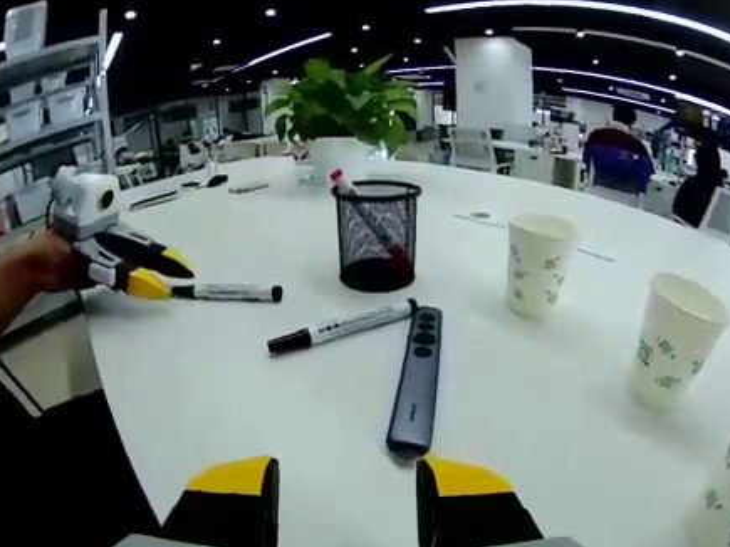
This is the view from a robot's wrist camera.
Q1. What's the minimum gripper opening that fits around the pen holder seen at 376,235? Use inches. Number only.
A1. 3.0

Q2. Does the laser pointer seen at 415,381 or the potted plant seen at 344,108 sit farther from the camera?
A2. potted plant

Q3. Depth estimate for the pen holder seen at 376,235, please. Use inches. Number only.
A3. 12.9

